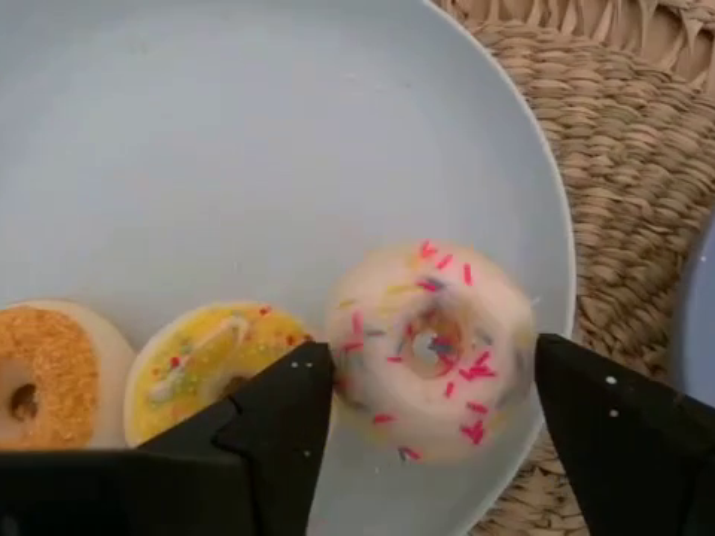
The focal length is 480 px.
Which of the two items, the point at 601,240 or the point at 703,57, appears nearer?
the point at 601,240

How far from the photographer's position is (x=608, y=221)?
15.7cm

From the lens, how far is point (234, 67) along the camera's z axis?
0.153 m

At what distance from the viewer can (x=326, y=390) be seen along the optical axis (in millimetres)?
95

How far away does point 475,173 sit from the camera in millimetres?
145

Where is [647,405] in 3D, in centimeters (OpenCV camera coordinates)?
(4.3, 2.0, 6.8)

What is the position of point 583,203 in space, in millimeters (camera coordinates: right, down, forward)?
(77, -22, 158)

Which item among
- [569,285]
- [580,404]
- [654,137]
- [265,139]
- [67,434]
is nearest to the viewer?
[580,404]

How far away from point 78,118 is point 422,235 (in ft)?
0.347

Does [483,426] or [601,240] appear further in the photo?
[601,240]

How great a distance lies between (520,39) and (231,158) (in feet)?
0.375

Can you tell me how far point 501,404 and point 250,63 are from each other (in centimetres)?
12.5

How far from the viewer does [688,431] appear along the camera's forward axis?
0.060m

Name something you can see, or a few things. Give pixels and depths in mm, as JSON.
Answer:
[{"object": "orange donut", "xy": [8, 378], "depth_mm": 108}, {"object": "yellow donut", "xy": [201, 365], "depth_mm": 110}]

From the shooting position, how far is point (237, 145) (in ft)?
0.487

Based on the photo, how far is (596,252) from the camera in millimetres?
154

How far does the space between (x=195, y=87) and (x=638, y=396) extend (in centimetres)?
14.4

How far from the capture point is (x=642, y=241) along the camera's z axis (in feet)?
0.512
